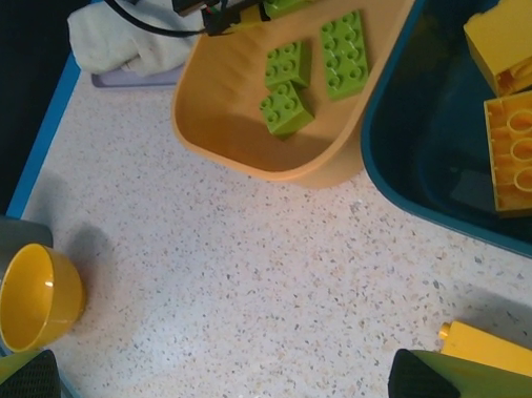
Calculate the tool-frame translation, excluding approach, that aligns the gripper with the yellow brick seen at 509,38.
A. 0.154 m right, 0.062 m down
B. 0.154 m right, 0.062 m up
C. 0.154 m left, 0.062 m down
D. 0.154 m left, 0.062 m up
B. 0.154 m right, 0.062 m up
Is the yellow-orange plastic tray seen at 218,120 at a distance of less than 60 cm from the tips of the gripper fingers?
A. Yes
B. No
A. Yes
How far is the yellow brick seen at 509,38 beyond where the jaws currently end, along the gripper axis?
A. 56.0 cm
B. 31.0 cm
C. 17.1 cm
C. 17.1 cm
